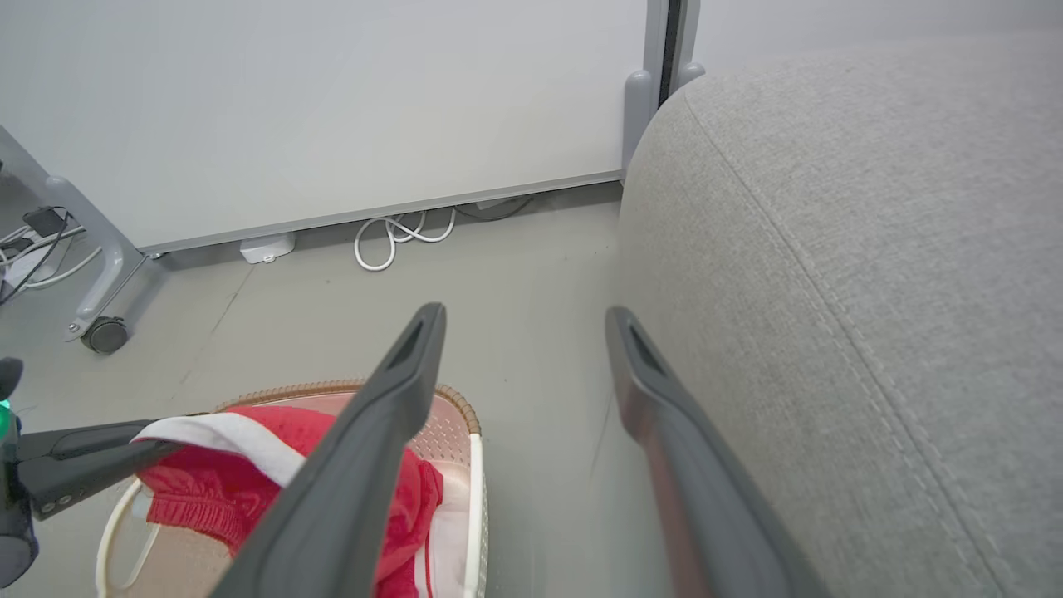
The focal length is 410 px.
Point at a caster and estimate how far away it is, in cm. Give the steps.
Location: (104, 333)
Endpoints: (93, 350), (122, 319)
Size in the image = sqrt((122 - 93)**2 + (350 - 319)**2) = 42 px
Physical size ~ 6.7 cm
Depth = focal length * physical size / size in the image = 410 * 6.7 / 42 = 65.4 cm
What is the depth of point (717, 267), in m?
0.23
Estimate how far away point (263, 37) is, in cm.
52.0
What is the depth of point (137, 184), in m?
0.65
